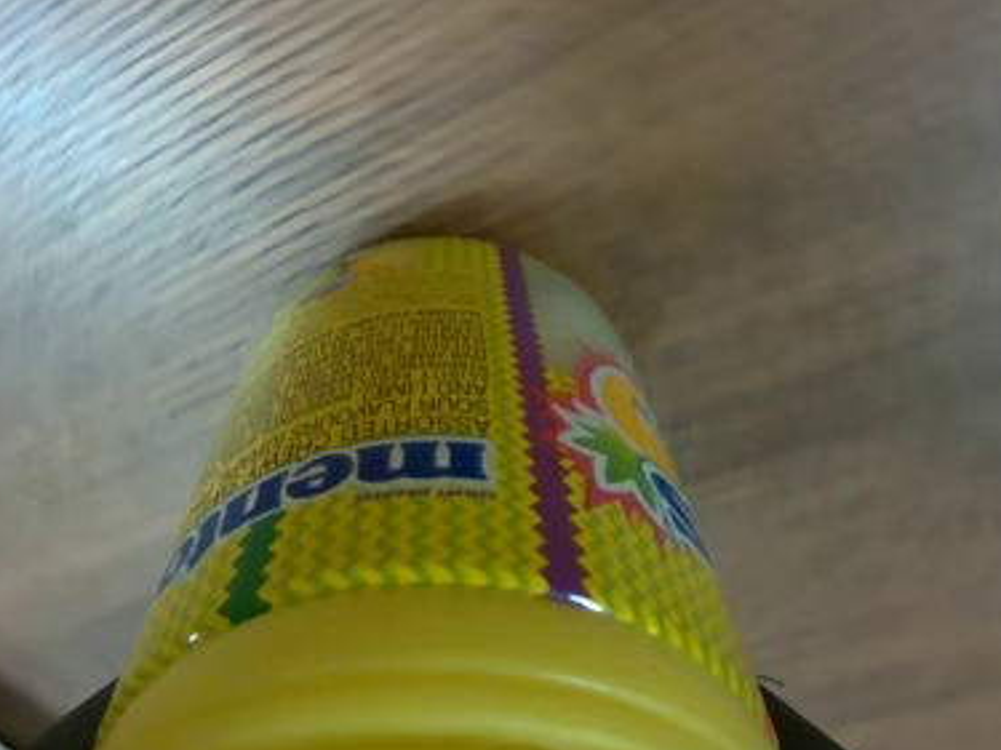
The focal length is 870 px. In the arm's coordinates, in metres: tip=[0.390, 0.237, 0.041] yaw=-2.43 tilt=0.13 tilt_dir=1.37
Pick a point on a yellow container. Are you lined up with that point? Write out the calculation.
Yellow container: pixel (439, 684)
Spot straight below the gripper: (469, 443)
Gap right in the picture ≈ 0.004 m
Gap up in the picture ≈ 0.032 m (as if seen from straight overhead; perspective puts the point's pixel below the landing spot)
Picture right, in the arm's axes = (cos(yaw), sin(yaw)) = (cos(-2.43), sin(-2.43)) = (-0.757, -0.653)
Picture up, in the arm's axes = (-sin(yaw), cos(yaw)) = (0.653, -0.757)
Move = gap right × picture right + gap up × picture up = 0.004 × (-0.757, -0.653) + 0.032 × (0.653, -0.757) = (0.018, -0.027) m
Goal = tip + move = (0.390, 0.237) + (0.018, -0.027) = (0.408, 0.210) m
Length of the move = √(0.018² + (-0.027)²) = 0.032 m
Lined up (within 0.02 m)? 0.032 ≥ 0.02, so no
